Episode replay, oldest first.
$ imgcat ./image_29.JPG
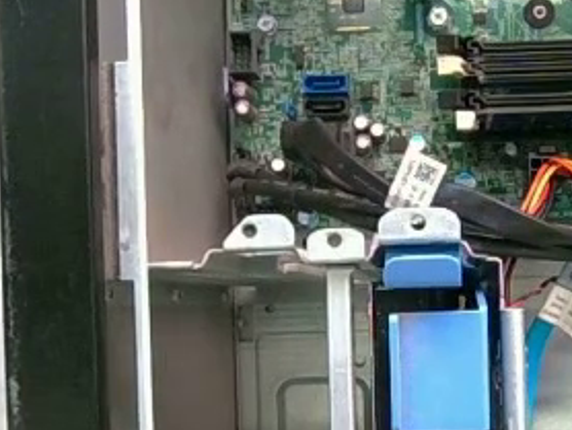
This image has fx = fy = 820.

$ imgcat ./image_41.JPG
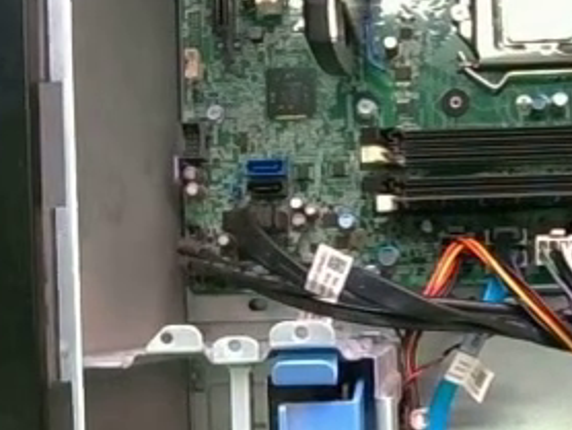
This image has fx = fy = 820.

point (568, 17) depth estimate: 344 mm
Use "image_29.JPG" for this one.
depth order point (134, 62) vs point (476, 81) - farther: Point (476, 81)
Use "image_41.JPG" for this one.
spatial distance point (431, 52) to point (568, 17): 61 mm
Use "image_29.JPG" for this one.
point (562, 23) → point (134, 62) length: 193 mm
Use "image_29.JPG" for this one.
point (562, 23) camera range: 308 mm
